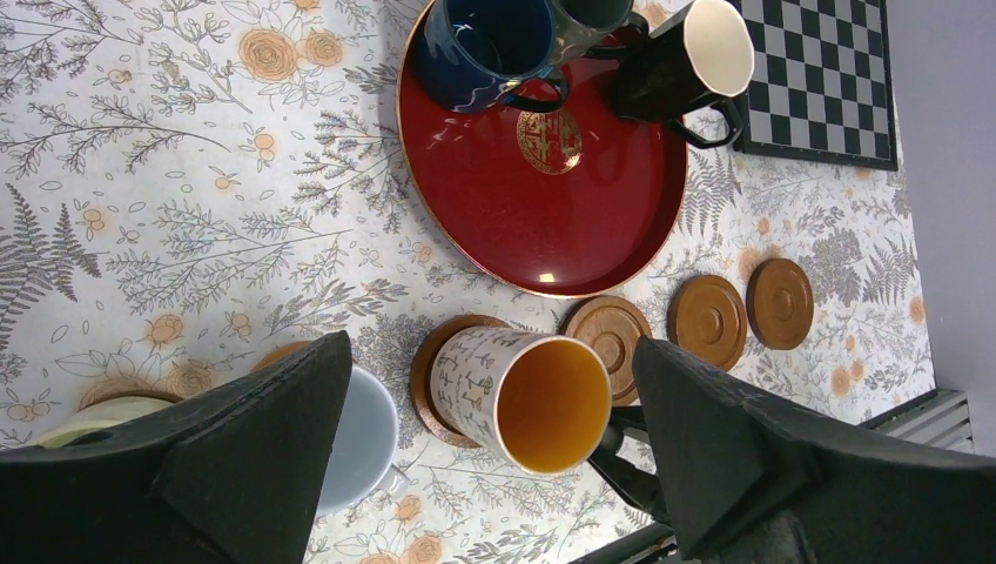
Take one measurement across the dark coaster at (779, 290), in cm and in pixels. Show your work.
Real span ≈ 10.6 cm
Opposite edges: (780, 259), (780, 348)
Span in the image = 348 − 259 = 89 px
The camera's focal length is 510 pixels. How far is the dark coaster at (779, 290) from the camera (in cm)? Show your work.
Distance = focal length × real span / span in the image = 510 × 10.6 / 89 = 60.7 cm
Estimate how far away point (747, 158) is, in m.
0.595
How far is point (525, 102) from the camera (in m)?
0.425
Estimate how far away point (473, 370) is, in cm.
32.6
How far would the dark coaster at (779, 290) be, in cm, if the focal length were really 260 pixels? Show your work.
Distance = focal length × real span / span in the image = 260 × 10.6 / 89 = 31.0 cm
